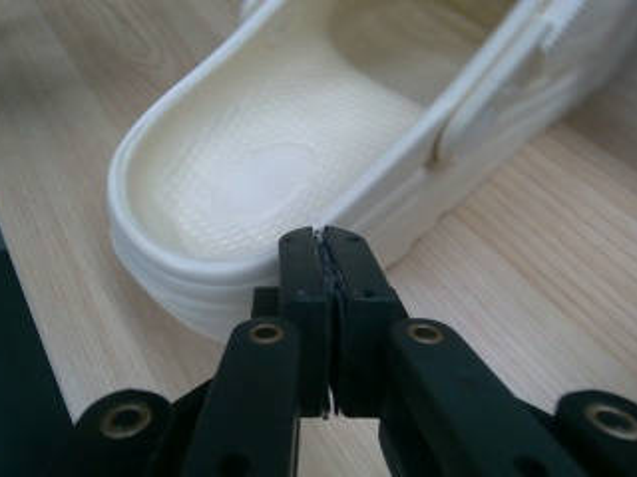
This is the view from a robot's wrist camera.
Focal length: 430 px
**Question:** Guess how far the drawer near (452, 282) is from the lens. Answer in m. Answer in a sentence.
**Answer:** The camera can't see the drawer from here.

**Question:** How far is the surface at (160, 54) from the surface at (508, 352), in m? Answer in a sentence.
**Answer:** The distance is about 0.218 meters.

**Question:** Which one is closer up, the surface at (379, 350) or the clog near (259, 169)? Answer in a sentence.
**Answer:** That's the surface at (379, 350).

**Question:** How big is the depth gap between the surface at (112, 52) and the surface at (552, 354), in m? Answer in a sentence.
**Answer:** It's 0.081 meters deeper.

